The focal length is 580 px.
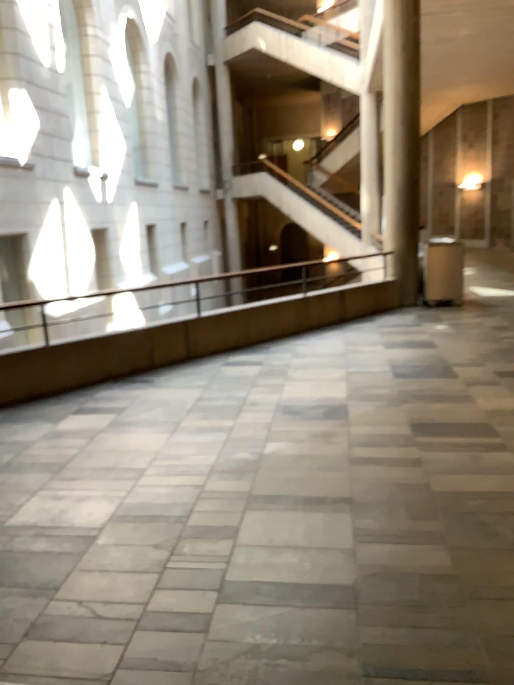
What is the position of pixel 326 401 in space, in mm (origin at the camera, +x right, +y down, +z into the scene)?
(612, 574, 4977)

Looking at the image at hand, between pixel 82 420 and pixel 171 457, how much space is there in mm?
1188

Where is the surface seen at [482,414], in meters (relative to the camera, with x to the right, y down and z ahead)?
(1.77, 0.62, 4.50)

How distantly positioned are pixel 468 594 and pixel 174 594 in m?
1.27

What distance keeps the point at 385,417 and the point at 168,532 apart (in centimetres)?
213

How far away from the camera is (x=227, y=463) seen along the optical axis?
3861 millimetres

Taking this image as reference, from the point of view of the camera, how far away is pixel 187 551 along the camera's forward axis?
2.87m

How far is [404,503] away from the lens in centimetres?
320

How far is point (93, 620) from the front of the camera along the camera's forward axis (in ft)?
7.87

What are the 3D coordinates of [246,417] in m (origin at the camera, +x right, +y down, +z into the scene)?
(-0.08, 0.67, 4.70)

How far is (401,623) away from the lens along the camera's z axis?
2.30 meters

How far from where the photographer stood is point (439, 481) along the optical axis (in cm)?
343

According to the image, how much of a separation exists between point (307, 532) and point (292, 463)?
33.5 inches

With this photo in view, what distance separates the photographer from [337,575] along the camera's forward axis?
2615 millimetres

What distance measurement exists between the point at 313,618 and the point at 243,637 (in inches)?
11.7

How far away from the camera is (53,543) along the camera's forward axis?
299cm

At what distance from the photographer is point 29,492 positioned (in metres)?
3.56
